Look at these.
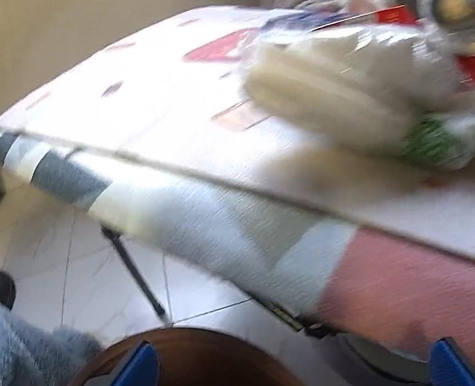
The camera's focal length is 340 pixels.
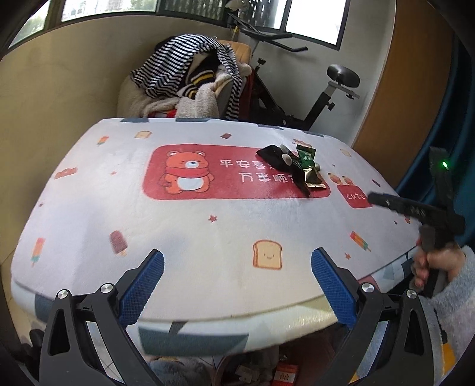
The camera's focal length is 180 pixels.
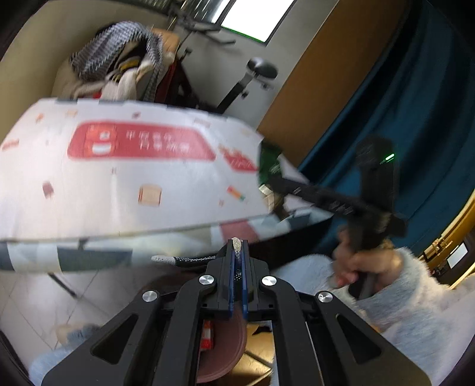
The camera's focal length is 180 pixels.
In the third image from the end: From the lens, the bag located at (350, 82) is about seventeen centimetres away.
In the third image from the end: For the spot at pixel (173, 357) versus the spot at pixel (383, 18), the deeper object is the spot at pixel (173, 357).
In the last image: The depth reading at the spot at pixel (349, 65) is fifty-five centimetres.
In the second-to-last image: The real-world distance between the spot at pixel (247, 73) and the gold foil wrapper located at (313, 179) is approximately seventy centimetres.
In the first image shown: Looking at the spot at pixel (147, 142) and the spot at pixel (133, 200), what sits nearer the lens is the spot at pixel (133, 200).
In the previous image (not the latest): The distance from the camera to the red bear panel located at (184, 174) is thirty-three centimetres.
